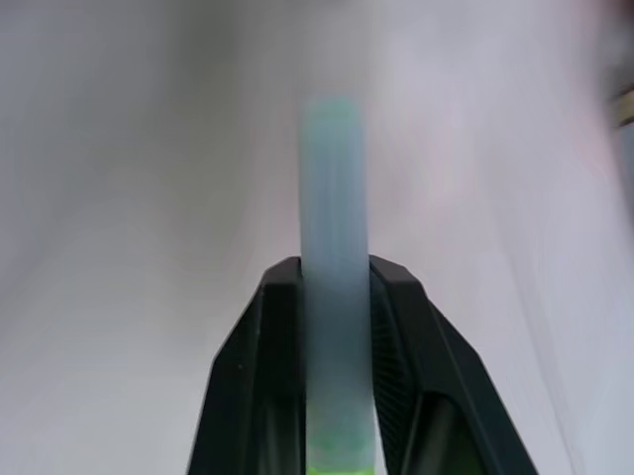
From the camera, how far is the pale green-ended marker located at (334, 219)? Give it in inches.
about 3.2in
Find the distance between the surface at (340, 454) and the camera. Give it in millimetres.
about 80mm
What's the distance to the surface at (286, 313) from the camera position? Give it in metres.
about 0.067m
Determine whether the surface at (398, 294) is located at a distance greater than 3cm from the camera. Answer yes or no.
yes
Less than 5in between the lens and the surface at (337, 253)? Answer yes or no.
yes
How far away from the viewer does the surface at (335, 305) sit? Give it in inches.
about 3.1in
